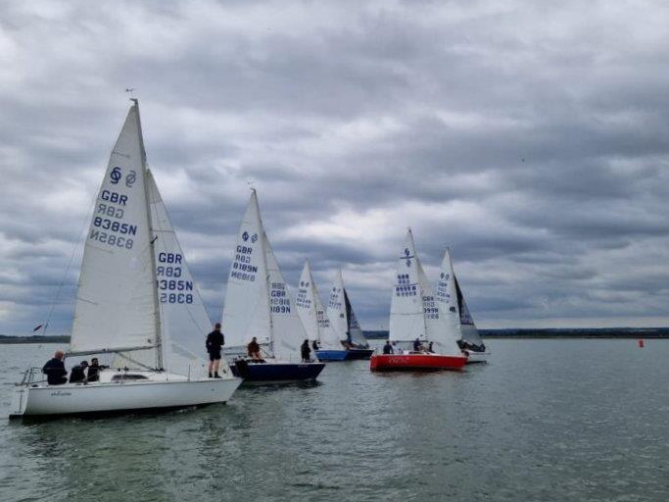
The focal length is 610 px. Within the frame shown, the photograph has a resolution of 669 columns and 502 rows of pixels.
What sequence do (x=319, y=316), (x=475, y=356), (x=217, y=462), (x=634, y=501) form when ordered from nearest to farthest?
(x=634, y=501) < (x=217, y=462) < (x=319, y=316) < (x=475, y=356)

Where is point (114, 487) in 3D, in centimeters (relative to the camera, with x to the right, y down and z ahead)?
(-468, 503, 1300)

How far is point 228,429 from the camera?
19.7 metres

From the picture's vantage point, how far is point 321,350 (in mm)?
62778

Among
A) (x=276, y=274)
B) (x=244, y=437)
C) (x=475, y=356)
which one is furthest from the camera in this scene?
(x=475, y=356)

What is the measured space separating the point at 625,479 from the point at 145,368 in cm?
1682

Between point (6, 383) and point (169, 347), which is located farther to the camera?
point (6, 383)

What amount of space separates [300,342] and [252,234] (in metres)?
6.90

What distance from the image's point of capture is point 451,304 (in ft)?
174

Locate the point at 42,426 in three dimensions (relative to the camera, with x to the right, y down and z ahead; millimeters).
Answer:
(-9556, 5726, 20011)

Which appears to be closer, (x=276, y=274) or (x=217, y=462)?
(x=217, y=462)

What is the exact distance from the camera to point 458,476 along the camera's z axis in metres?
14.1

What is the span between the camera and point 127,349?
22.7m

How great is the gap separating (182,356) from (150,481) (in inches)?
403

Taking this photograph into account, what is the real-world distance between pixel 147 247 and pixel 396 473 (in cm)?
1350

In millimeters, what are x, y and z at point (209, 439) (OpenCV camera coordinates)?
(-3701, 5565, 18079)

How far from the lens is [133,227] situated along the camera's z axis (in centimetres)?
2326

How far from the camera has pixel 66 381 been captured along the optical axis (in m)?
21.7

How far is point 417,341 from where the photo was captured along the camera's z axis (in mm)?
44476

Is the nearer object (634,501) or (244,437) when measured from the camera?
(634,501)

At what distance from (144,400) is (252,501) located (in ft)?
34.7

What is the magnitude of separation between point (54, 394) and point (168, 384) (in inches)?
146

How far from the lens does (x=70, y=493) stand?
12.6 metres
